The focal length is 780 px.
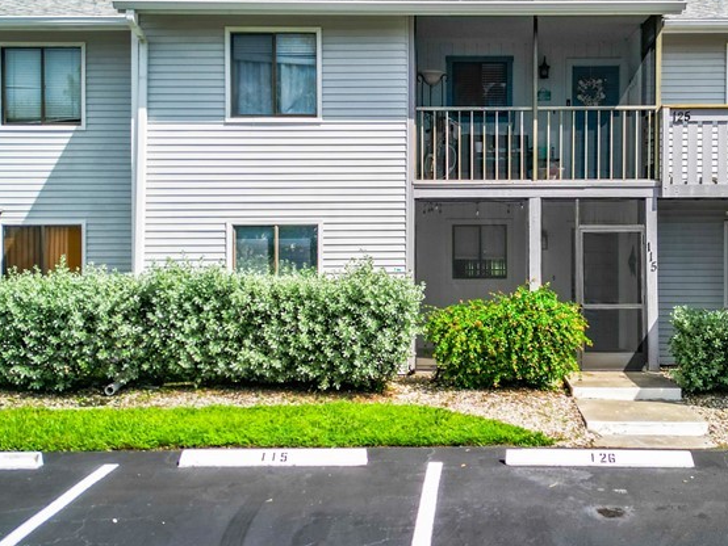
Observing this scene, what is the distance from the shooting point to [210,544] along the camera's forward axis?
18.6 feet

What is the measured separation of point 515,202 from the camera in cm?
1196

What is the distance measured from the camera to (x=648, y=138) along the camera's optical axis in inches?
437

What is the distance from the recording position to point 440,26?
12.5 meters

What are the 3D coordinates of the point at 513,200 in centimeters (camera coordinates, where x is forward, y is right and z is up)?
(1128, 219, 107)

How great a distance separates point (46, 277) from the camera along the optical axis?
10793 mm

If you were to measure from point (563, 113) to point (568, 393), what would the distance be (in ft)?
16.3

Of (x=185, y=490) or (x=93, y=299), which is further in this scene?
(x=93, y=299)

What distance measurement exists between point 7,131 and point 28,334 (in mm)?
4243

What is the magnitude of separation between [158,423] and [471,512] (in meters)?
3.83

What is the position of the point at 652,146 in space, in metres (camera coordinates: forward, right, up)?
(10.97, 4.20, 1.84)

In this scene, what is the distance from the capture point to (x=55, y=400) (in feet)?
32.5

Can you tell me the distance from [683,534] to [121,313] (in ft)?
23.0

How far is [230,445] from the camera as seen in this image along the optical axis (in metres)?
7.79

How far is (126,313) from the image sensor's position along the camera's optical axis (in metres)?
10.0

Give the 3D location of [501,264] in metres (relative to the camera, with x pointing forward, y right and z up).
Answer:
(13.68, 2.44, 0.15)

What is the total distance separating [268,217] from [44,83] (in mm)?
4256

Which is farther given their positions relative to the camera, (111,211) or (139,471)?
(111,211)

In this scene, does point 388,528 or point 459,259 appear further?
point 459,259

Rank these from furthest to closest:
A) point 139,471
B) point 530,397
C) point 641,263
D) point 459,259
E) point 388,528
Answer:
point 459,259
point 641,263
point 530,397
point 139,471
point 388,528

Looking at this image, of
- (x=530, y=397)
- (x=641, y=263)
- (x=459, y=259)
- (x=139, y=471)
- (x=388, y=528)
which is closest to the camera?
(x=388, y=528)

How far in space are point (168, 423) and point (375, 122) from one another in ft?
17.8

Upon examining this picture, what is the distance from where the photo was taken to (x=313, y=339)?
974 cm
